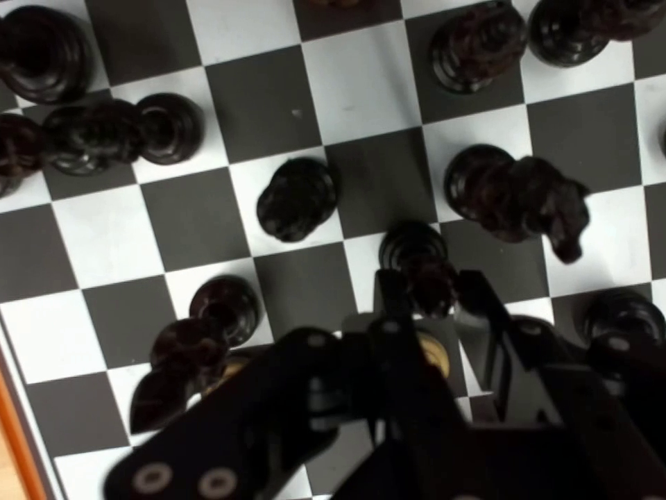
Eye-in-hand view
- Which of pixel (423,23) and pixel (76,307) is the camera farther from?
- Of pixel (423,23) and pixel (76,307), the more remote from the camera is pixel (76,307).
- Which of pixel (200,441) and pixel (245,249) is the camera farther from?
- Of pixel (200,441) and pixel (245,249), the more remote from the camera is pixel (245,249).
- Tell me how far into the scene pixel (650,127) sits, measured from the camera.
- Pixel (650,127) is at a depth of 192mm.
- Range to pixel (0,187)?
- In camera coordinates, pixel (0,187) has a depth of 210mm.
